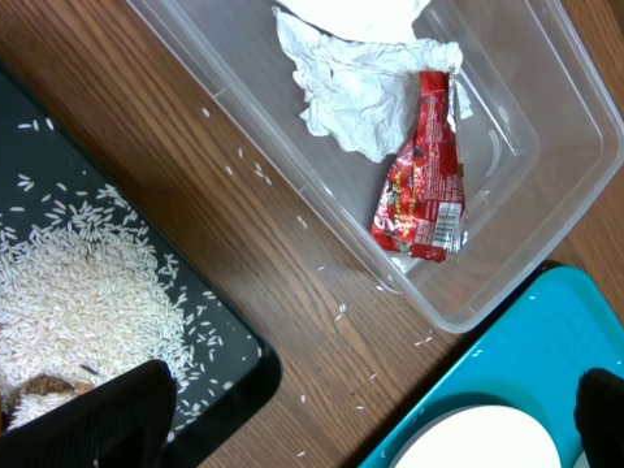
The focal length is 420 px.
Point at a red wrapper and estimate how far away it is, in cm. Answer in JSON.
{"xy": [417, 222], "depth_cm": 31.4}
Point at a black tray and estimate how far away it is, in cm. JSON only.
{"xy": [7, 150], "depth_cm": 24.4}
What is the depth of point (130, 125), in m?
0.267
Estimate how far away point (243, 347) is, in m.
0.301
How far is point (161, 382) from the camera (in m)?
0.091
